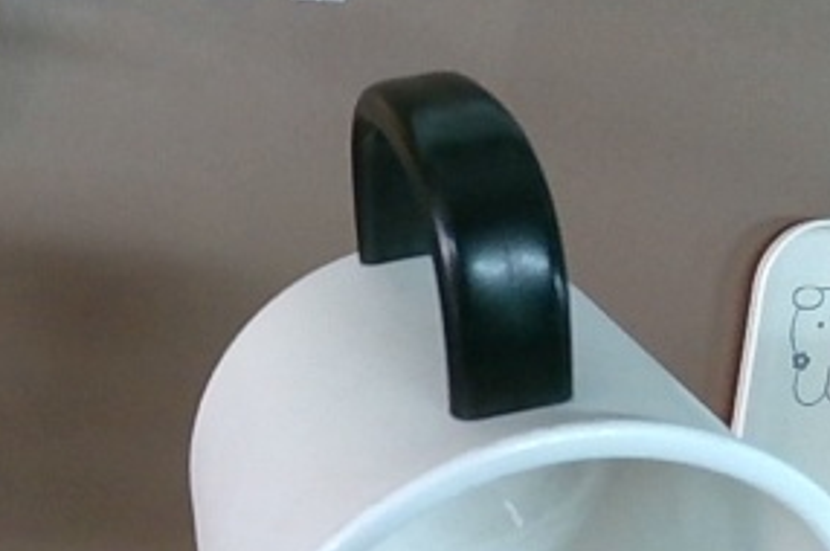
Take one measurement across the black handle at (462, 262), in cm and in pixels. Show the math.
Actual size ≈ 4.5 cm
Opposite edges: (425, 76), (493, 414)
Size in the image = √((493 − 425)² + (414 − 76)²) = 345 px
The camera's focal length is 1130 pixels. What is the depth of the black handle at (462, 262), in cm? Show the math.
Depth = focal length × actual size ÷ size in the image = 1130 × 4.5 ÷ 345 = 14.7 cm
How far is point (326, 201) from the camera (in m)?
0.482
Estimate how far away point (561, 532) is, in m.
0.226
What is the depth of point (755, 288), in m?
0.544
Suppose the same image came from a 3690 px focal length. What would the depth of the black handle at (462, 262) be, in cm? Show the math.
Depth = focal length × actual size ÷ size in the image = 3690 × 4.5 ÷ 345 = 48.1 cm
